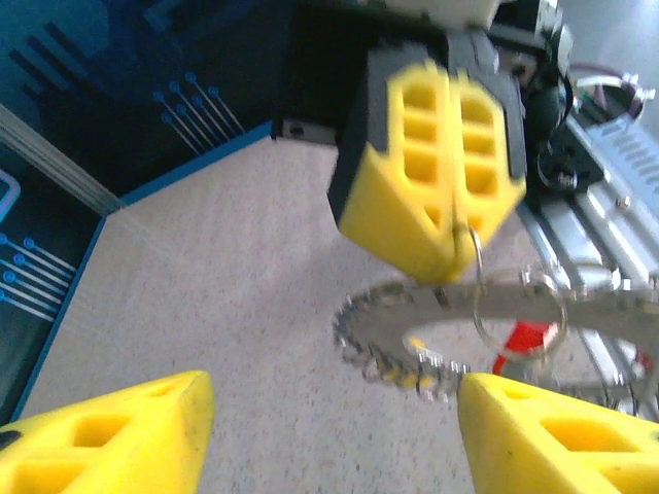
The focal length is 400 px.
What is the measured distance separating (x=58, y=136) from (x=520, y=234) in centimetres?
82.0

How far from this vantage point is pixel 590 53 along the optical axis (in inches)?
18.39

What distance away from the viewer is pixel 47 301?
2.301 ft

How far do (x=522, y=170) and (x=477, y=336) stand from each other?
243 mm

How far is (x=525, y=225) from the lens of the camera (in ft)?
1.217

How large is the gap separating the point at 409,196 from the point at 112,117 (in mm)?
789

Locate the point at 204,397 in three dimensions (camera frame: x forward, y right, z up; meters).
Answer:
(0.088, -0.028, -0.034)

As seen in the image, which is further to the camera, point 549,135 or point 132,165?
point 132,165

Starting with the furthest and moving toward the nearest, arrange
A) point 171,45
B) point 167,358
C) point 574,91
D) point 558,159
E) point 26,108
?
1. point 26,108
2. point 171,45
3. point 167,358
4. point 574,91
5. point 558,159

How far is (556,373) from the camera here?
29.1 cm

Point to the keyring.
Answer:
[563, 321]

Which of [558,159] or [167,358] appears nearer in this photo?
[558,159]

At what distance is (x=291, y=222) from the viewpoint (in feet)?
1.749

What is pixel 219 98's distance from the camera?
0.718 metres

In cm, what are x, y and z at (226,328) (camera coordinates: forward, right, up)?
(47.6, -12.3, -9.8)

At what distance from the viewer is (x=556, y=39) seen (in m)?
0.321

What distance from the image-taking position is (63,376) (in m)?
0.574

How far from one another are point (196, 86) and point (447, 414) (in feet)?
2.148
